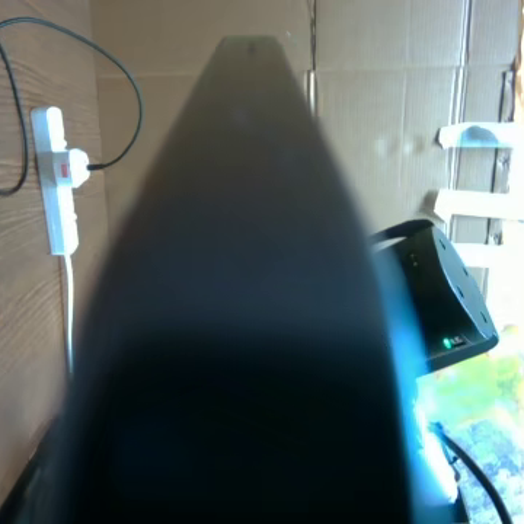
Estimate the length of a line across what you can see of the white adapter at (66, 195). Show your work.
Actual span ≈ 20.9 cm
Opposite edges: (54, 106), (75, 250)
Span in the image = √((75 - 54)² + (250 - 106)²) = 146 px
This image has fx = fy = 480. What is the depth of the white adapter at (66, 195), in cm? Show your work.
Distance from the camera = focal length × actual span / span in the image = 480 × 20.9 / 146 = 68.7 cm
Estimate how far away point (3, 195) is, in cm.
54.3
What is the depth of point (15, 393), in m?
0.558
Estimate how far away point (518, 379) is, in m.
1.134
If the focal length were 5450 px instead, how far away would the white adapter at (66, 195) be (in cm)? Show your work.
Distance from the camera = focal length × actual span / span in the image = 5450 × 20.9 / 146 = 780.2 cm
